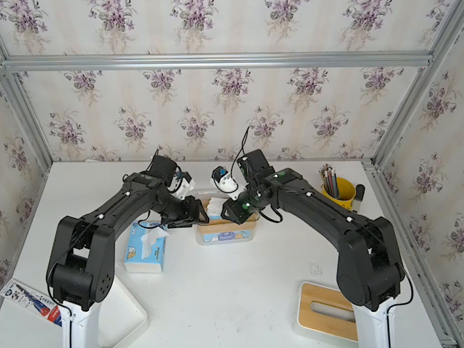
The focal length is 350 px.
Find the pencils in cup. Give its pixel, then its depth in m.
(328, 175), 0.970 m
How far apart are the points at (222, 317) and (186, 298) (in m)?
0.11
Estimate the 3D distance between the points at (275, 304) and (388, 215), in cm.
50.3
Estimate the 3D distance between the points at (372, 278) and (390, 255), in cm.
5.1
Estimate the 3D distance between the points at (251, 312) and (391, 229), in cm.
44.9
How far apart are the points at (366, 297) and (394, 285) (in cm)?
6.5
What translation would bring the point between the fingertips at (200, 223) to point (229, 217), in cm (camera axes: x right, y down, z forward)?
7.7, -1.7, -4.1
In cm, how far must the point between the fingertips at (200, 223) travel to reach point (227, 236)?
9.1
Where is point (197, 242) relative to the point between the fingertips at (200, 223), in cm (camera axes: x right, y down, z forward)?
-1.0, 6.2, 6.7
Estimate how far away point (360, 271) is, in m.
0.54
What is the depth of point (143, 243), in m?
0.94
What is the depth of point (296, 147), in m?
1.24
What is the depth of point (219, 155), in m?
1.25
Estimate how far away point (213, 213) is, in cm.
99.6
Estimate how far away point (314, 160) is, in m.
1.27
